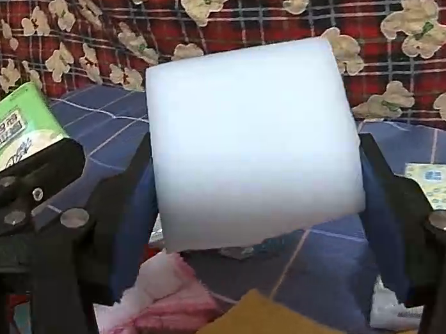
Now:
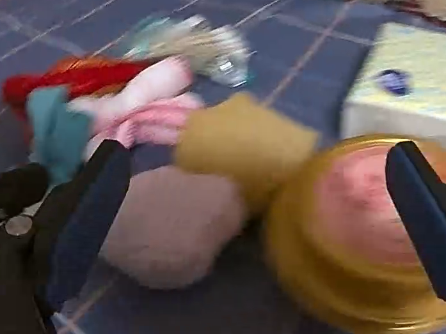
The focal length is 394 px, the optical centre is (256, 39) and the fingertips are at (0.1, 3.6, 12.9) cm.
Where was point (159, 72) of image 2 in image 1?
[157, 267]
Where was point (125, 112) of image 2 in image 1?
[123, 319]
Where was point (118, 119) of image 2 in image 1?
[117, 327]
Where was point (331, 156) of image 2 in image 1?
out of view
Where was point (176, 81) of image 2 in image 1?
[177, 277]
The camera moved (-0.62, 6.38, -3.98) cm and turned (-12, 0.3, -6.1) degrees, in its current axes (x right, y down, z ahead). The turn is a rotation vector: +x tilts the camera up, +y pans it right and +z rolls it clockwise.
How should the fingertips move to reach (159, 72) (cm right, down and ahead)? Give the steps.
In image 1: (157, 267)
Lens distortion: too large to triangulate
Estimated depth ≈ 26.5 cm
Right of the camera = (x - centre x) × depth / focal length = (159 - 256) × 26.5 / 394 = -6.5 cm
Down from the camera = (y - centre y) × depth / focal length = (72 - 39) × 26.5 / 394 = 2.2 cm
Offset = (right, down, depth) - fingertips = (-6.5, 2.2, 26.5) - (0.1, 3.6, 12.9) = (-6.6, -1.4, 13.6) cm
Would the fingertips close on that exact spot? no
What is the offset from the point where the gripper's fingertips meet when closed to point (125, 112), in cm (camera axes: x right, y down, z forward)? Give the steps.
In image 1: (123, 319)
Lens distortion: too large to triangulate
Estimated depth ≈ 24.1 cm
Right of the camera ≈ -8.4 cm
Down from the camera ≈ 4.7 cm
Offset = (right, down, depth) - fingertips = (-8.4, 4.7, 24.1) - (0.1, 3.6, 12.9) = (-8.5, 1.1, 11.2) cm
Would the fingertips close on that exact spot? no
